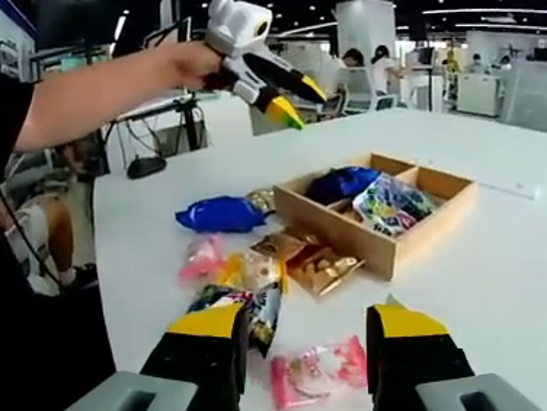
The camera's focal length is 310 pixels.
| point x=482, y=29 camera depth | 414.5 centimeters |
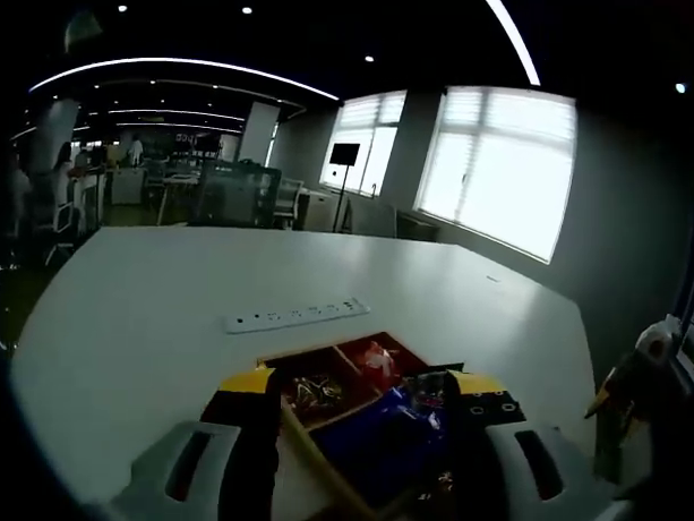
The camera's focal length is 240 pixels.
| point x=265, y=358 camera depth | 23.6 centimeters |
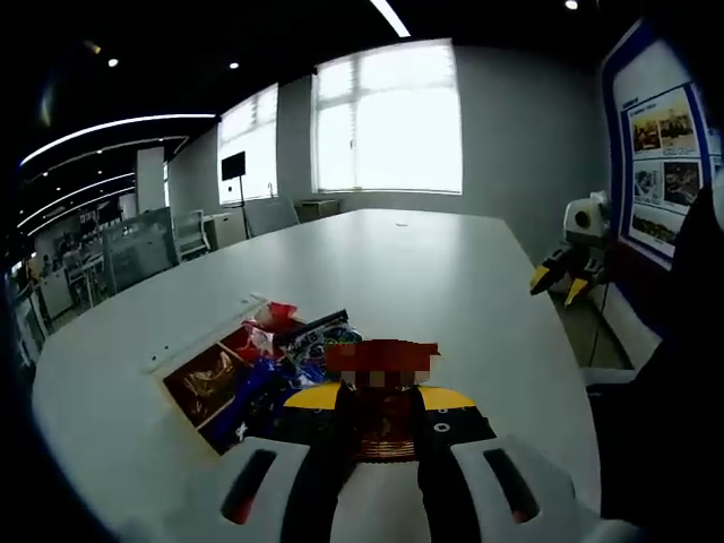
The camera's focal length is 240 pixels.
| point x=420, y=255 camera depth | 70.7 centimeters |
